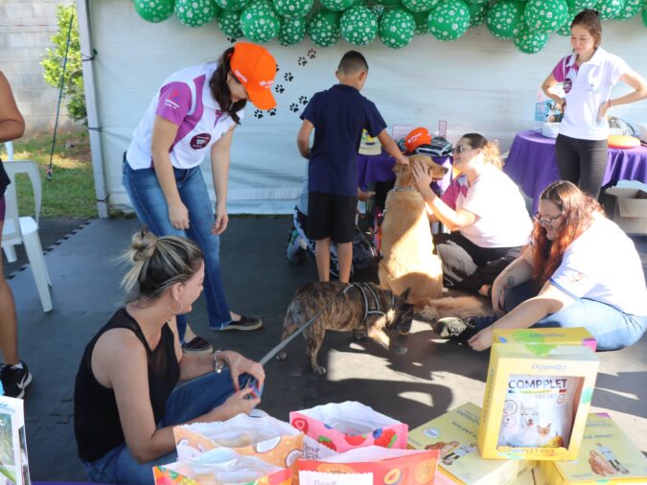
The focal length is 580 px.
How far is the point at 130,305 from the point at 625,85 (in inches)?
228

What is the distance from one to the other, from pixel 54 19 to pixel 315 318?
8118 mm

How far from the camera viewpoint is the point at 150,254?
1.87 m

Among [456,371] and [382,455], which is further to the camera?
[456,371]

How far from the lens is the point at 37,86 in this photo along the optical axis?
9.10 m

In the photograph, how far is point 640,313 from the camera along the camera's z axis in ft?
9.37

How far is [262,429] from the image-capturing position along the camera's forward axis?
1368mm

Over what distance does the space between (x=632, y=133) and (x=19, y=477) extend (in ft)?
18.3

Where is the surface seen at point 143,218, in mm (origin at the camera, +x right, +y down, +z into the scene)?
(-950, -129, 3069)

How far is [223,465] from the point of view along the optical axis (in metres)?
1.20

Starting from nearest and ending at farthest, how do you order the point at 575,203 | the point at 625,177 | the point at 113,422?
1. the point at 113,422
2. the point at 575,203
3. the point at 625,177

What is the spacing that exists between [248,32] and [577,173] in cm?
310

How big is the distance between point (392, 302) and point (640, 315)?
131cm

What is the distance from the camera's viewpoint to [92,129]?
5878 mm

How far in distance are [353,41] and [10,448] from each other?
15.7 feet

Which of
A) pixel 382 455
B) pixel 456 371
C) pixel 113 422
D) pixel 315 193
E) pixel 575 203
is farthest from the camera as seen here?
pixel 315 193

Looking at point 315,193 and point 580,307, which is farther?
point 315,193

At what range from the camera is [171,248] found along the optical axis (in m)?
1.88

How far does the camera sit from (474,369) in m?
3.33

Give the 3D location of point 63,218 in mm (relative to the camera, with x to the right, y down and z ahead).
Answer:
(-2730, -257, 6134)

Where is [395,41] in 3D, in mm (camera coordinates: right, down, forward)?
(671, -1874, 5368)

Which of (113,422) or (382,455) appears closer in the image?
(382,455)

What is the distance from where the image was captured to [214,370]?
7.19 feet
